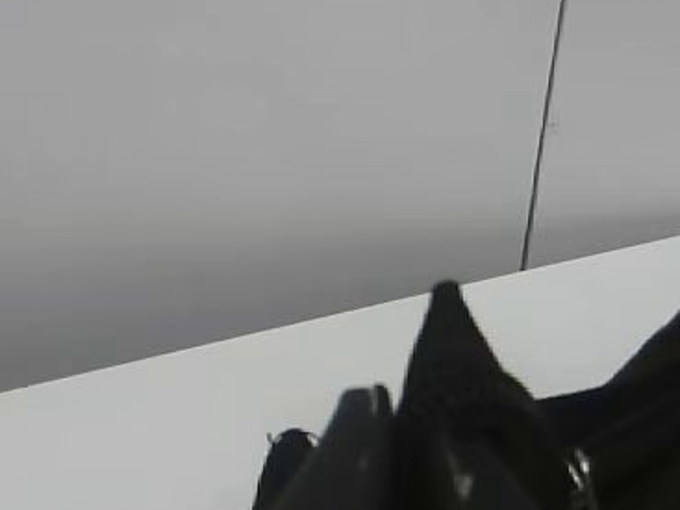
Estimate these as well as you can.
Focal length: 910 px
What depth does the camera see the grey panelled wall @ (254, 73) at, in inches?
22.6 in
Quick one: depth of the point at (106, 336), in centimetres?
62.8 cm
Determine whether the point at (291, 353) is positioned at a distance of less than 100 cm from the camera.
yes
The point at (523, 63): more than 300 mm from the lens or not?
yes
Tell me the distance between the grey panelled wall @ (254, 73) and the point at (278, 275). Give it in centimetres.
15.2 cm
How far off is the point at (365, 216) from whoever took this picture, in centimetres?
65.4 cm
